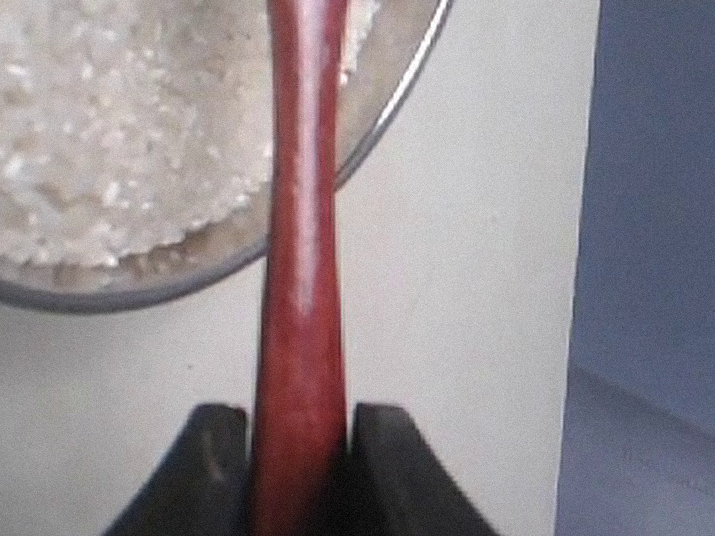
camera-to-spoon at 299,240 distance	10.7 centimeters.
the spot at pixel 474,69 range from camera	33.9 centimeters.
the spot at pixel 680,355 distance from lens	94.5 centimeters.
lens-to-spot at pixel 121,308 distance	13.9 centimeters.
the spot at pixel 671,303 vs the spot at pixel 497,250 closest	The spot at pixel 497,250.
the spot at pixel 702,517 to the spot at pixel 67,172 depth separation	95.5 centimeters.
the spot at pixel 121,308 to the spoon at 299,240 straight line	4.4 centimeters.
